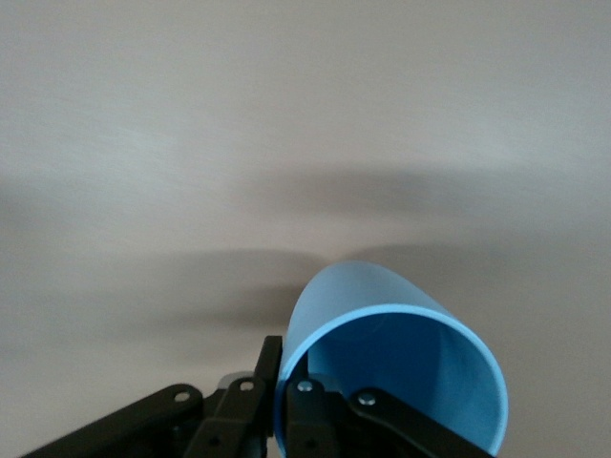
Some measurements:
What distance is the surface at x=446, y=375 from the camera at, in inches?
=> Around 6.2 inches.
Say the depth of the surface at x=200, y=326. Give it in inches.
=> About 10.0 inches.
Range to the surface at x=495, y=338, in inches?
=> It's about 10.8 inches away.
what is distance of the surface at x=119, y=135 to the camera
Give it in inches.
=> Its depth is about 9.0 inches.
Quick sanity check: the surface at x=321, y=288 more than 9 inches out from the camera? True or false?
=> false
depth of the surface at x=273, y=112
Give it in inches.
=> About 9.2 inches from the camera.
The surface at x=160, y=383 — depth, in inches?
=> I'd estimate 10.2 inches.
